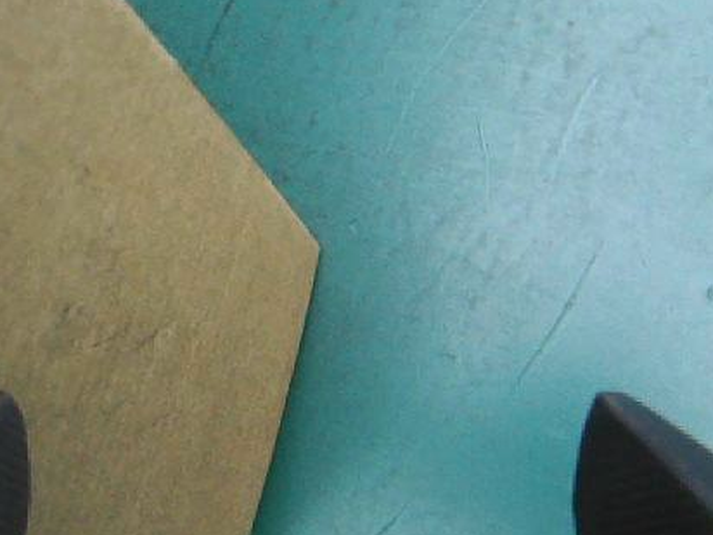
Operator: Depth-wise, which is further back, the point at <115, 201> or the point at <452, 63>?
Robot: The point at <452, 63>
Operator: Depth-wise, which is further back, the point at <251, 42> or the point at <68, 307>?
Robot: The point at <251, 42>
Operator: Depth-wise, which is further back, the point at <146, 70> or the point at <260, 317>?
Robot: The point at <260, 317>
